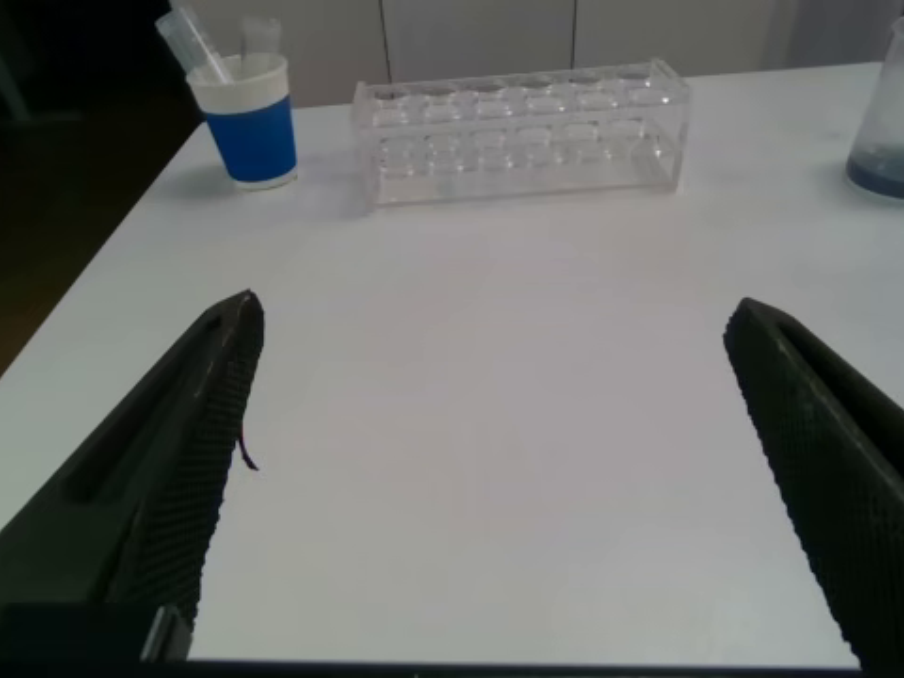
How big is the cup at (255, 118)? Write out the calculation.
Actual size: about 10.9 cm
Endpoints: (231, 57), (282, 183)
Apparent size = sqrt((282 - 231)^2 + (183 - 57)^2) = 136 px
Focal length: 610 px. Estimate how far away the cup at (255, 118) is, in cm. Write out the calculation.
Distance from the camera = focal length * actual size / apparent size = 610 * 10.9 / 136 = 48.9 cm
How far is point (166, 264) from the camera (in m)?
0.43
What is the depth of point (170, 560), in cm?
7.8
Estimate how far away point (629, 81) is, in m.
0.45
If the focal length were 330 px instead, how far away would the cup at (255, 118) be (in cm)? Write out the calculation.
Distance from the camera = focal length * actual size / apparent size = 330 * 10.9 / 136 = 26.4 cm
